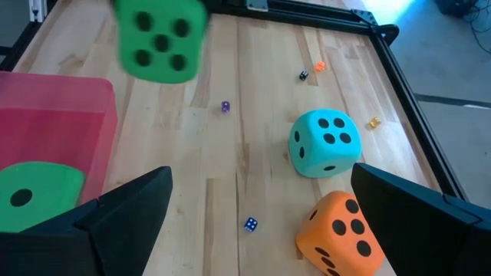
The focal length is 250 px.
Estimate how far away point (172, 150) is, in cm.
37.7
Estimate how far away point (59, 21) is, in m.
0.474
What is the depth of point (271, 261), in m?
0.321
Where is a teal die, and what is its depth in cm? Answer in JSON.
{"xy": [324, 142], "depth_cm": 33.7}
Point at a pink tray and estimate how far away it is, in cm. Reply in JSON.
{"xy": [58, 119], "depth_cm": 36.6}
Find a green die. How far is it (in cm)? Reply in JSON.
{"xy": [163, 24], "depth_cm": 22.9}
